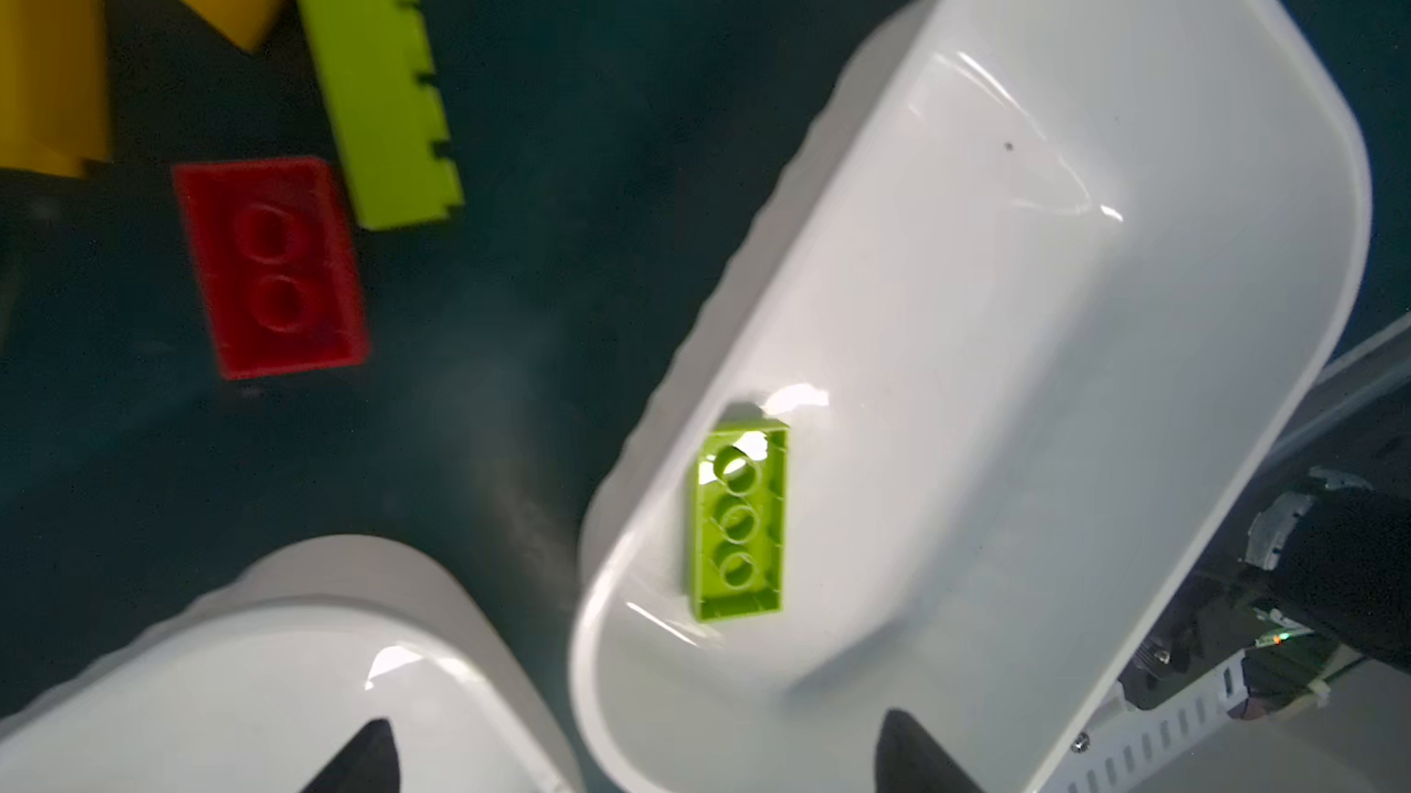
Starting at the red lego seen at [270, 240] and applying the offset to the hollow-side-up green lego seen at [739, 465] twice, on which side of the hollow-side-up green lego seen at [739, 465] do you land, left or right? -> Right.
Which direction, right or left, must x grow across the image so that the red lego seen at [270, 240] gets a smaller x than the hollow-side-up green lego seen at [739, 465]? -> Right.
